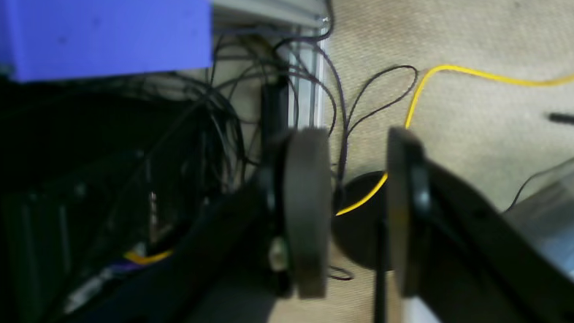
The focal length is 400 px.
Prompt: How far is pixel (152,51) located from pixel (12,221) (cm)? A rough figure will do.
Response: about 30 centimetres

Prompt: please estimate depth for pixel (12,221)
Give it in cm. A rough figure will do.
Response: about 42 centimetres

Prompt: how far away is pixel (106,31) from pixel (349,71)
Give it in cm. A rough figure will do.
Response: about 62 centimetres

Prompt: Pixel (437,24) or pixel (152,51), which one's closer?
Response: pixel (152,51)

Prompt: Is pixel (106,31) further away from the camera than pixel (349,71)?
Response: no

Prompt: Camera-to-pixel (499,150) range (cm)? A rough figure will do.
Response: about 73 centimetres

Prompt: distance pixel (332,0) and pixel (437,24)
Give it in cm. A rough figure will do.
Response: about 20 centimetres

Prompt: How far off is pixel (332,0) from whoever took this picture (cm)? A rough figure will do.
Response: about 73 centimetres

